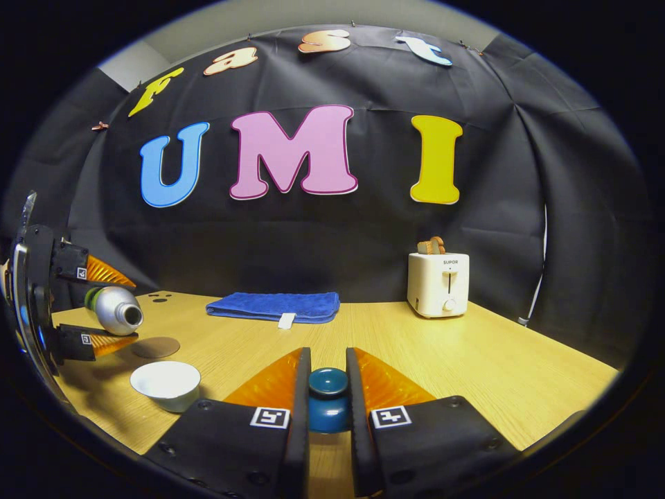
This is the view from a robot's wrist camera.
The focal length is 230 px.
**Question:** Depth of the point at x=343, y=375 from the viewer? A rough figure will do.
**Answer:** 10 cm

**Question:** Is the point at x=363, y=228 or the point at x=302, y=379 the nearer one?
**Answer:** the point at x=302, y=379

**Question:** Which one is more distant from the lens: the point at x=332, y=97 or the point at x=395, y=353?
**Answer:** the point at x=332, y=97

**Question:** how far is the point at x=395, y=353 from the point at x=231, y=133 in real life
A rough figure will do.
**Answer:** 81 cm

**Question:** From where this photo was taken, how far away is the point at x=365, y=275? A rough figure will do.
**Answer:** 68 cm

